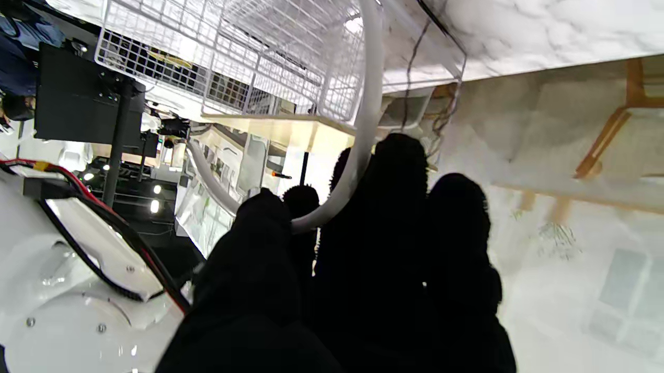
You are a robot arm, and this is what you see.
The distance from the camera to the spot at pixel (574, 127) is 58 centimeters.
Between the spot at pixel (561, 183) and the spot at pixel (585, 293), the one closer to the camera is the spot at pixel (585, 293).
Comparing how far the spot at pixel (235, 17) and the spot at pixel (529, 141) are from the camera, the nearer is the spot at pixel (235, 17).
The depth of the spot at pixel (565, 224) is 53 centimeters.
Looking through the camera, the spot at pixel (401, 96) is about 94 centimeters away.
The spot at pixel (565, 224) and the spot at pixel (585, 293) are 12 centimeters apart.
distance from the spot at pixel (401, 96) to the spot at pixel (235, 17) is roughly 60 centimeters
